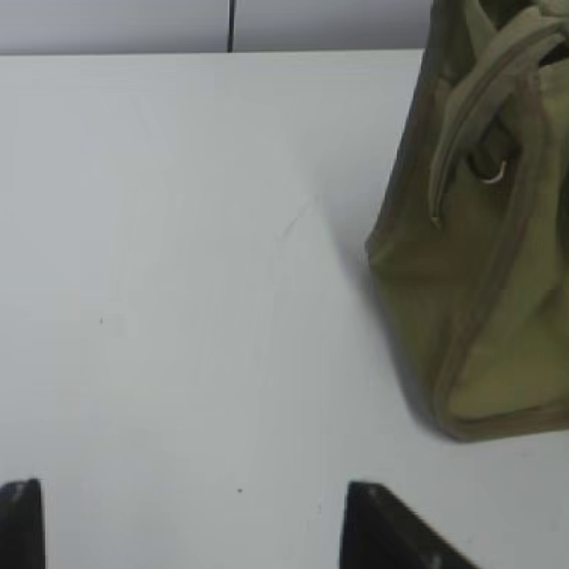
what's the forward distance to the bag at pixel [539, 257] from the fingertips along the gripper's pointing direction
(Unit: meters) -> 0.226 meters
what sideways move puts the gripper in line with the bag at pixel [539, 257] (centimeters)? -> right by 15.9 centimeters
